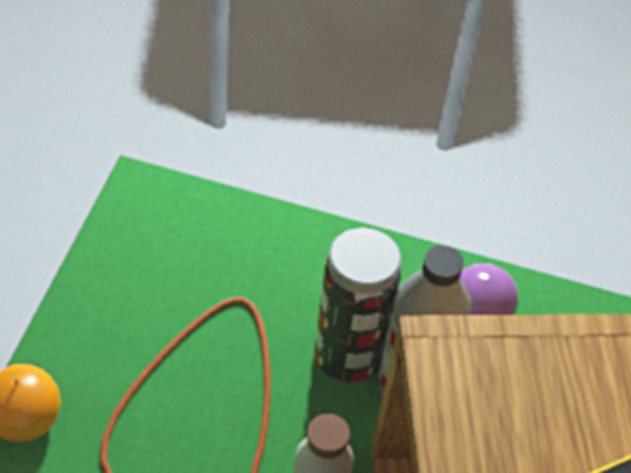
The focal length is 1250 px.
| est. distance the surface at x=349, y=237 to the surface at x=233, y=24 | 133 cm |
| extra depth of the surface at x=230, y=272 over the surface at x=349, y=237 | 15 cm |
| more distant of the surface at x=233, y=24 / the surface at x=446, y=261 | the surface at x=233, y=24 |
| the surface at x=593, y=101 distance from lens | 220 cm |
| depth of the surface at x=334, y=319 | 100 cm |
